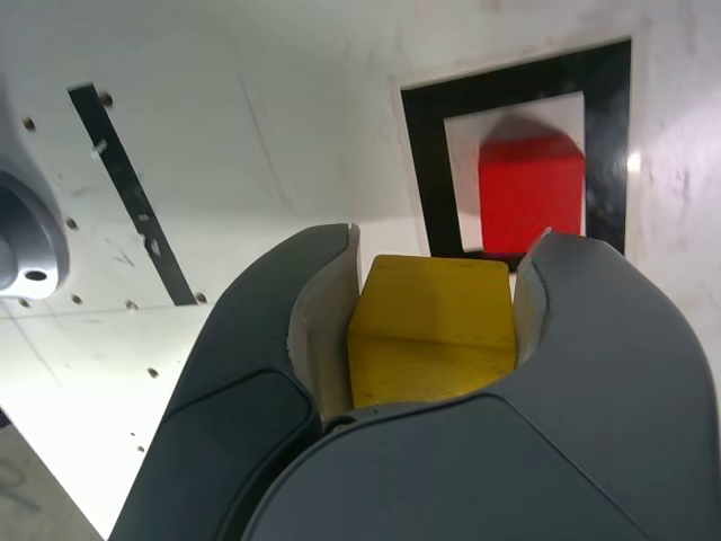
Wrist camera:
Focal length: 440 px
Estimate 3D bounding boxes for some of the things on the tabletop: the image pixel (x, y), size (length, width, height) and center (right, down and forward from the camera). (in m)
red cube: [527, 187], [0.040, 0.040, 0.043], [0.075, -0.036, 0.198] m

